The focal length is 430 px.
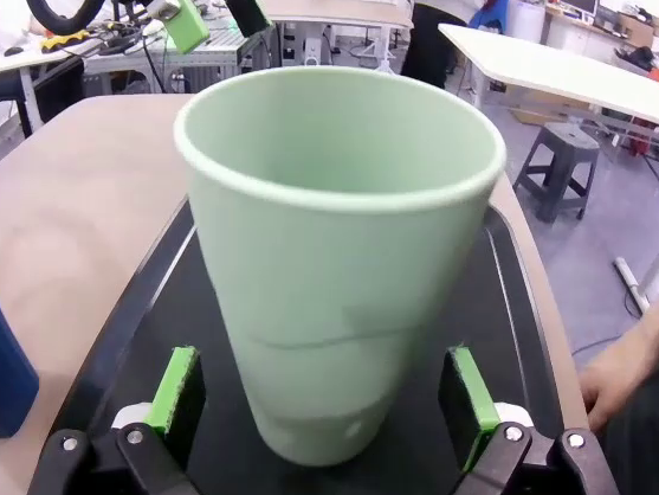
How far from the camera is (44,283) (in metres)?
0.272

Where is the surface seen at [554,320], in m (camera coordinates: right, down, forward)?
(0.158, 0.050, 0.268)

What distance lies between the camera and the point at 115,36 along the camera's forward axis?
143.3cm

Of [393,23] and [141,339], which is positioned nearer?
[141,339]

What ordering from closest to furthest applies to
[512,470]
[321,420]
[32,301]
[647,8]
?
[512,470] < [321,420] < [32,301] < [647,8]

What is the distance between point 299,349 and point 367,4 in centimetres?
167.2

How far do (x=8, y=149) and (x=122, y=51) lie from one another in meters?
1.850

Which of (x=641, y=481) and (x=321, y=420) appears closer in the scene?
(x=321, y=420)

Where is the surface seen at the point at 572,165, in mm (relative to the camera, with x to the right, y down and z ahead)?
(1122, -385, 1739)

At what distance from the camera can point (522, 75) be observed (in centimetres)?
82.9

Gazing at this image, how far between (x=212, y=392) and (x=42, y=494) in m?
0.154

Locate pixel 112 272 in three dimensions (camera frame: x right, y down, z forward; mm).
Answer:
(-158, 18, 286)

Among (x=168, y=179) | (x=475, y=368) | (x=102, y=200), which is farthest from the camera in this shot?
(x=168, y=179)

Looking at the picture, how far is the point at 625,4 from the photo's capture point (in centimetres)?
277.4

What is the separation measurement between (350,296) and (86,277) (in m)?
0.259

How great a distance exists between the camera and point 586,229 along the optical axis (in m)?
1.907

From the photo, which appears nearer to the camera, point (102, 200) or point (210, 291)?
point (210, 291)

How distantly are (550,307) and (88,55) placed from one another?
1.677 m

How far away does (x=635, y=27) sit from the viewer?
8.470ft

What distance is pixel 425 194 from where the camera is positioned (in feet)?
0.275

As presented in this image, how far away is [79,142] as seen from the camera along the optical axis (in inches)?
17.53

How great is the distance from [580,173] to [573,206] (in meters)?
0.314

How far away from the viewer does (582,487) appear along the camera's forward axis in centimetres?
7.2
